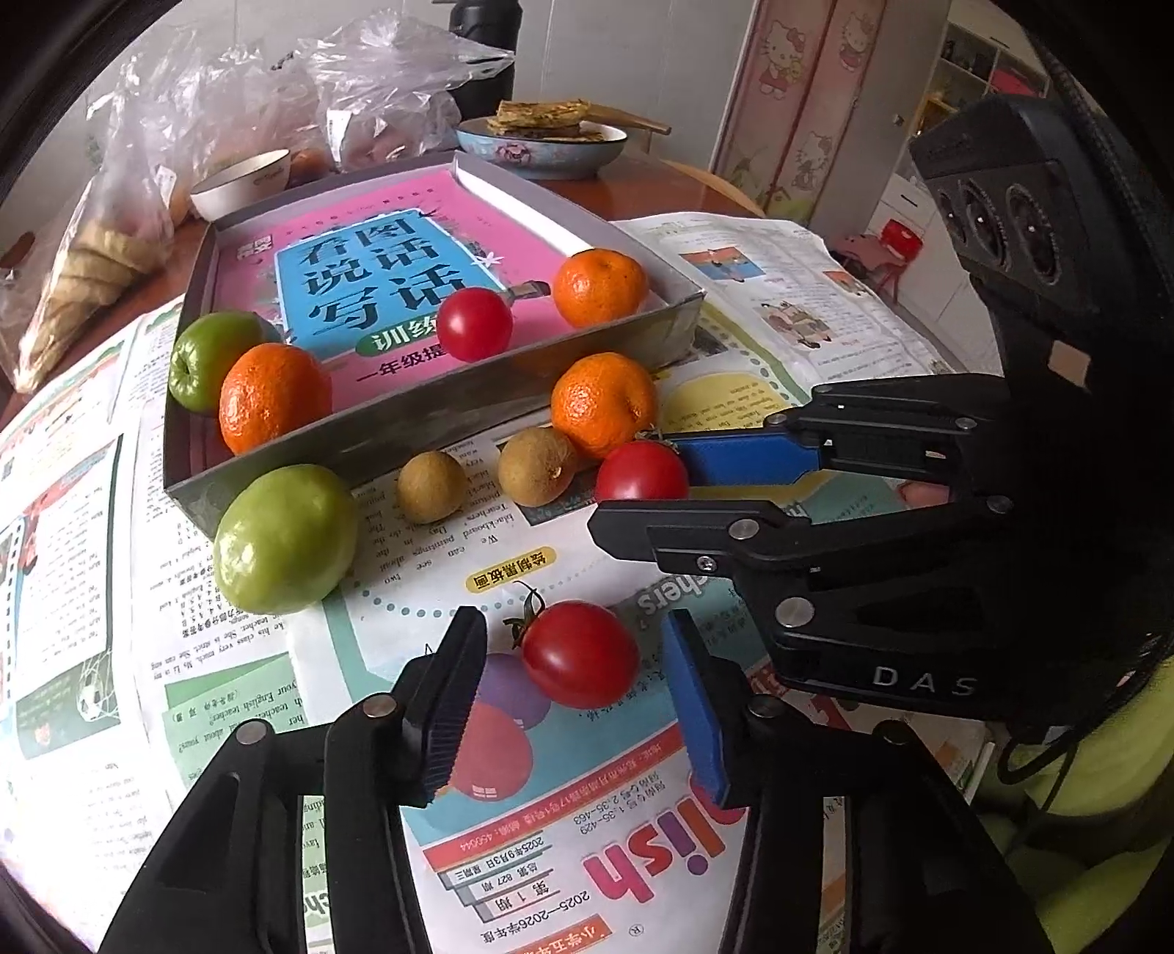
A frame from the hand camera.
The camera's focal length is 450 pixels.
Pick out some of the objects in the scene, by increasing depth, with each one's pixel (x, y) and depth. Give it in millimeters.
1. green tomato: [285, 542]; 101 mm
2. green tomato: [205, 353]; 115 mm
3. pink cardboard box: [354, 271]; 218 mm
4. newspaper: [780, 281]; 298 mm
5. blue ceramic bowl: [529, 158]; 333 mm
6. red plastic chair: [885, 257]; 1969 mm

